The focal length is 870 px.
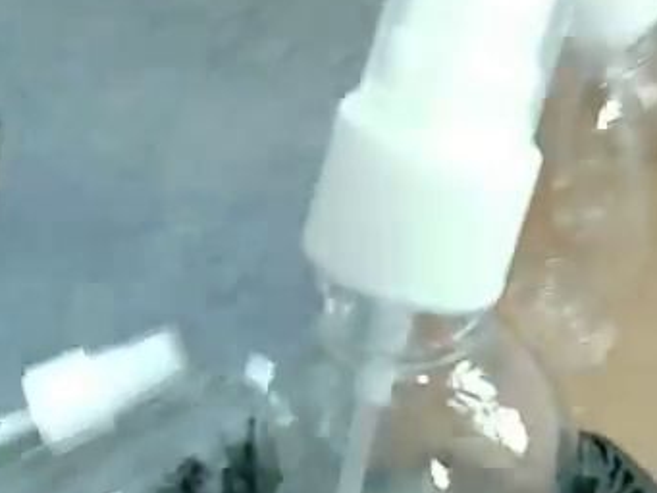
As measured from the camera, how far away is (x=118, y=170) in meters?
0.315

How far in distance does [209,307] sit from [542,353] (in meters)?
0.102

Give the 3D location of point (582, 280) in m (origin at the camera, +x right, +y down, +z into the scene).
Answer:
(0.078, 0.010, 0.259)

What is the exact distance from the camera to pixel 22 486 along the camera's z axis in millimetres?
243

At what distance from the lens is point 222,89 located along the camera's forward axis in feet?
1.105

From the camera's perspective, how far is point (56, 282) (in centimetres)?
28.7

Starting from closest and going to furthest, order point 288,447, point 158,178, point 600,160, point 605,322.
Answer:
point 288,447
point 600,160
point 605,322
point 158,178

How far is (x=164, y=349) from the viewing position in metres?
0.263

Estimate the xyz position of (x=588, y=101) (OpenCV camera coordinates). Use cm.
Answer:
(5.6, -3.2, 18.4)

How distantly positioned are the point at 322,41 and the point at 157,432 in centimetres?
17.2

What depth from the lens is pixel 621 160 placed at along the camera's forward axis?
0.191 metres

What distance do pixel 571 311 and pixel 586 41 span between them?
0.105 m

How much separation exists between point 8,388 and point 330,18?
18.7 centimetres

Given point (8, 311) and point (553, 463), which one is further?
point (8, 311)

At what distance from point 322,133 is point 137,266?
8.0 cm

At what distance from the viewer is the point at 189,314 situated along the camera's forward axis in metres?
0.272

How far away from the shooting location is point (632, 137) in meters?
0.185

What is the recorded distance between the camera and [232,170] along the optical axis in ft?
1.013

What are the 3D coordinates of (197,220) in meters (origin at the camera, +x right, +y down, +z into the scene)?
(-0.043, -0.008, 0.296)

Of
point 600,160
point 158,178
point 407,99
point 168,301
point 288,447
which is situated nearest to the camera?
point 407,99

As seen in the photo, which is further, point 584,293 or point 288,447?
point 584,293

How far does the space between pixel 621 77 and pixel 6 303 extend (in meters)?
0.200
